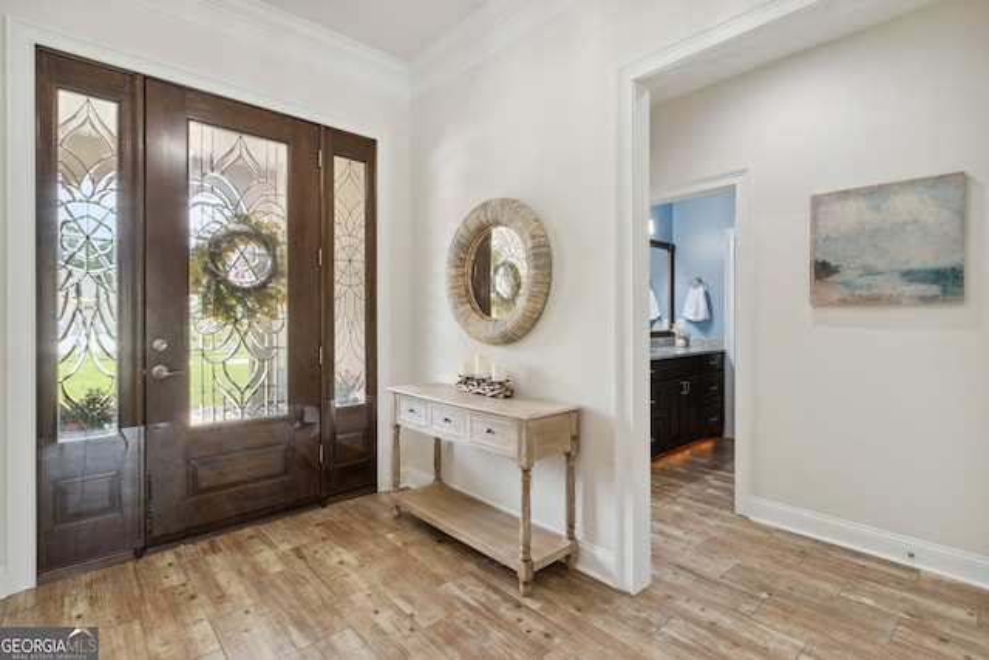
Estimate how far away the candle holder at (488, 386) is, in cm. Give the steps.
Edges: (455, 383), (514, 390)
Actual size ~ 33.1 cm
Apparent size = sqrt((514 - 455)**2 + (390 - 383)**2) = 59 px
Focal length ~ 480 px
Depth = focal length * actual size / apparent size = 480 * 33.1 / 59 = 269.3 cm
